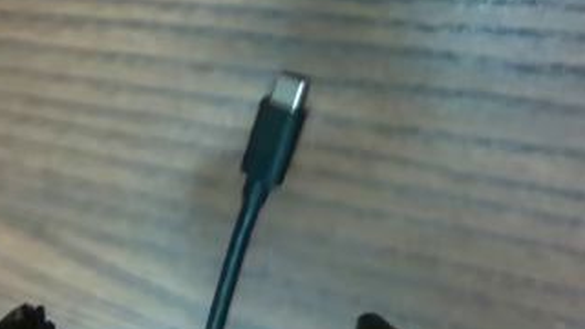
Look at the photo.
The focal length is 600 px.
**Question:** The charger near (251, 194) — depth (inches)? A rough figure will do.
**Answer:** About 6 inches.

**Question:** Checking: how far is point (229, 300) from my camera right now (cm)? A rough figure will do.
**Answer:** The camera is 16 centimeters from point (229, 300).

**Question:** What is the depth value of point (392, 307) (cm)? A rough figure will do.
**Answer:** About 16 centimeters.

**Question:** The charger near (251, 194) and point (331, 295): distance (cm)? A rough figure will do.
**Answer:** Approximately 3 centimeters.

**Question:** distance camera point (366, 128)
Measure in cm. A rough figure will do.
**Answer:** That's 15 centimeters.

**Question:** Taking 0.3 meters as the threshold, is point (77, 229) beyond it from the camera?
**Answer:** no

